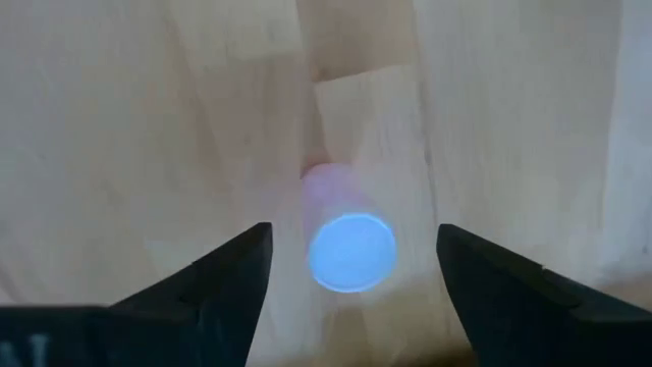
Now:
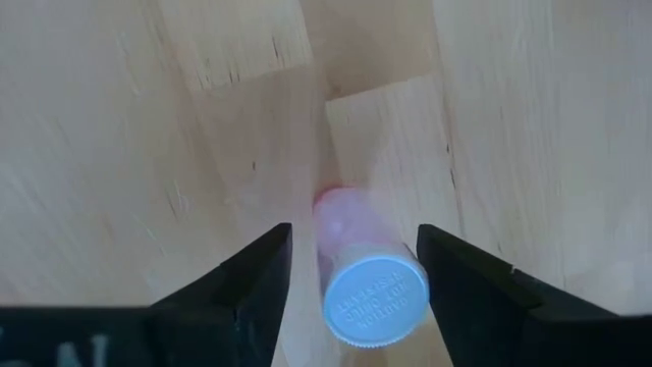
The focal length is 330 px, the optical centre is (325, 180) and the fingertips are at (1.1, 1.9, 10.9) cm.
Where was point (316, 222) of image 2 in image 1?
[303, 193]
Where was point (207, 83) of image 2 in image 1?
[203, 60]
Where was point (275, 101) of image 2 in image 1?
[268, 81]
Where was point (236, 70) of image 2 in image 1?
[233, 51]
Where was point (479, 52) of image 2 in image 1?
[453, 44]
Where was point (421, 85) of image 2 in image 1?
[400, 73]
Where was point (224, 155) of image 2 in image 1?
[220, 129]
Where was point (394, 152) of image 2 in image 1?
[377, 134]
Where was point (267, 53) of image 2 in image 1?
[262, 39]
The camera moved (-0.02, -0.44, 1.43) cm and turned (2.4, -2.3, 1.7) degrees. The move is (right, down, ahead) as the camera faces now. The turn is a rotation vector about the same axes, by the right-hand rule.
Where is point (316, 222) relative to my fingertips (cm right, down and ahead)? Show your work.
Match in image 1: (303, 193)
Lens distortion: small
Corrected for the turn = (303, 193) rotated by (-2.4, 2.3, -1.7) degrees = (317, 207)
Parallax in y = 207 - 222 = -15 px
Pixels from centre = 207 - 180 = 27 px
Depth = (focal length * move down - pixels from centre * move ahead) / parallax = (330 * (-0.44) - 27 * 1.43) / (-15) = (-145.2 - 38.61) / (-15) = -183.81 / (-15) = 12.3 cm
Right of the camera = (x - centre x) * depth / focal length = (316 - 325) * 12.3 / 330 = -0.3 cm
Down from the camera = (y - centre y) * depth / focal length = (222 - 180) * 12.3 / 330 = 1.6 cm
From the fingertips = (right, down, depth) - fingertips = (-0.3, 1.6, 12.3) - (1.1, 1.9, 10.9) = (-1.4, -0.3, 1.4) cm
Would closing now pinch that exact spot? maybe
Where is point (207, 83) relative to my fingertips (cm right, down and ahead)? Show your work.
Match in image 1: (203, 60)
Lens distortion: small
Corrected for the turn = (203, 60) rotated by (-2.4, 2.3, -1.7) degrees = (216, 80)
Parallax in x = 216 - 207 = 9 px, too small to triangulate
Estimated depth ~ 11.8 cm
Right of the camera = (x - centre x) * depth / focal length = (207 - 325) * 11.8 / 330 = -4.2 cm
Down from the camera = (y - centre y) * depth / focal length = (83 - 180) * 11.8 / 330 = -3.5 cm
From the fingertips = (right, down, depth) - fingertips = (-4.2, -3.5, 11.8) - (1.1, 1.9, 10.9) = (-5.3, -5.4, 0.9) cm
Would closing now pinch that exact spot? no
